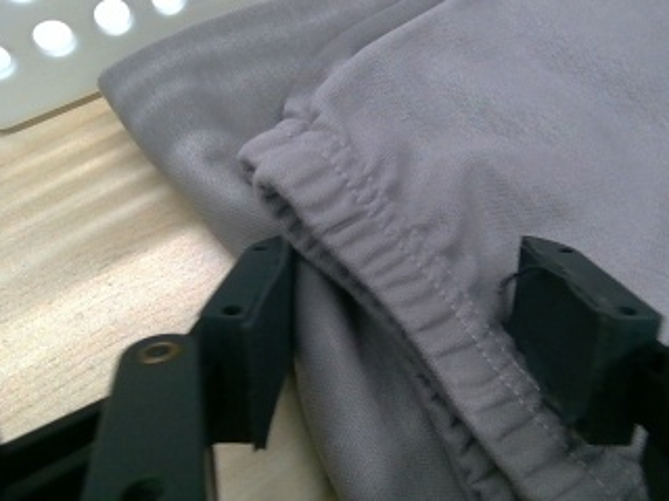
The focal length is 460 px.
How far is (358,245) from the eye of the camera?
0.08 metres

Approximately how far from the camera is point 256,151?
0.301 feet

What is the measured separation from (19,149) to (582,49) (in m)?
0.16

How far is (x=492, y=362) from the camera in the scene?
7.2 cm

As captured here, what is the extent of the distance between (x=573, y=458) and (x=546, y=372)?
0.044ft

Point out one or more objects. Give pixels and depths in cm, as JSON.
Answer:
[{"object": "elastic waistband", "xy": [419, 303], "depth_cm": 7.6}]

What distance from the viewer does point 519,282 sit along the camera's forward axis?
0.08 m

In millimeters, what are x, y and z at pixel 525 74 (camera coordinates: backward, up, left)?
(-112, 45, -49)

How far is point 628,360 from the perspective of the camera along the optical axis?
60mm

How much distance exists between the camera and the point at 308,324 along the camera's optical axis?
3.41 inches

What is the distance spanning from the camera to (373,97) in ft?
0.33

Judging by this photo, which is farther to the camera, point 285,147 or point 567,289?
point 285,147

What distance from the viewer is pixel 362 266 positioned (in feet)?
0.26

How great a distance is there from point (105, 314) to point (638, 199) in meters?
0.13

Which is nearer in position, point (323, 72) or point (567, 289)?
point (567, 289)

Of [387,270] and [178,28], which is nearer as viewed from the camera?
[387,270]

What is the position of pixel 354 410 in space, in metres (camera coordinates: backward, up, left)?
(-0.081, -0.029, -0.004)

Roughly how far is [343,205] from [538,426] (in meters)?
0.05
